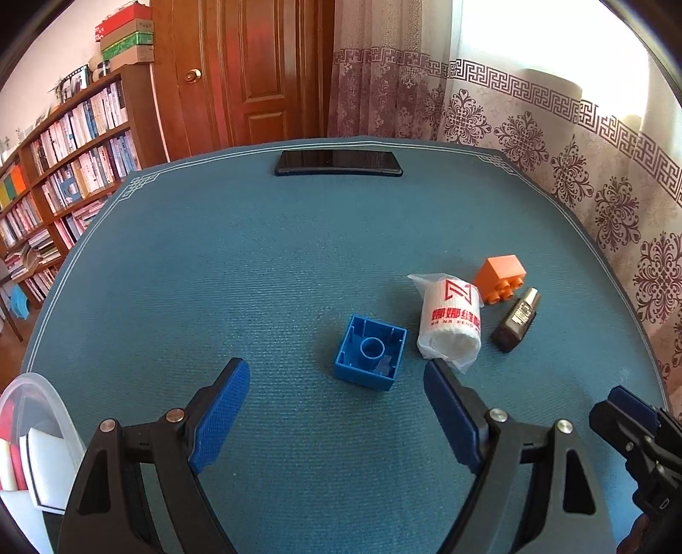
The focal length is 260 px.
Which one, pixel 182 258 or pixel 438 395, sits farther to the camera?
pixel 182 258

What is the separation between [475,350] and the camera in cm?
12.8

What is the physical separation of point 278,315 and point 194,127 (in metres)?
1.207

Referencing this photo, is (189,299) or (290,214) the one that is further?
(290,214)

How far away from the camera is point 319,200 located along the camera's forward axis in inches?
10.37

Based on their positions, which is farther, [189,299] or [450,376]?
[189,299]

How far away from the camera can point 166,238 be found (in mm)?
228

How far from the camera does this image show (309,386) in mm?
140

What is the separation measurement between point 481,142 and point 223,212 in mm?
526

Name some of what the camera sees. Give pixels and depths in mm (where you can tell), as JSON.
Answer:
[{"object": "brown panelled door", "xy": [256, 73], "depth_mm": 785}, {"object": "book-crammed wooden bookshelf", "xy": [64, 171]}, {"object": "clear bin", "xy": [51, 409]}]

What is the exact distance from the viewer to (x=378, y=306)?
0.578 ft

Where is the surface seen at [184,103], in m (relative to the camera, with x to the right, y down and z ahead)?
(-0.670, -0.832, 0.784)

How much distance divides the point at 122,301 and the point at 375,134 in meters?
0.690

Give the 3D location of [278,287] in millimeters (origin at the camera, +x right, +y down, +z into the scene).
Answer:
(-42, -3, 186)

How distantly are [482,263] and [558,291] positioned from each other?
0.091 m

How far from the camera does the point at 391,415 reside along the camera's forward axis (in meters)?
0.129

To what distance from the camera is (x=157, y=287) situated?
7.30 inches

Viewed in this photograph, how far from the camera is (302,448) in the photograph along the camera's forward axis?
0.385 ft
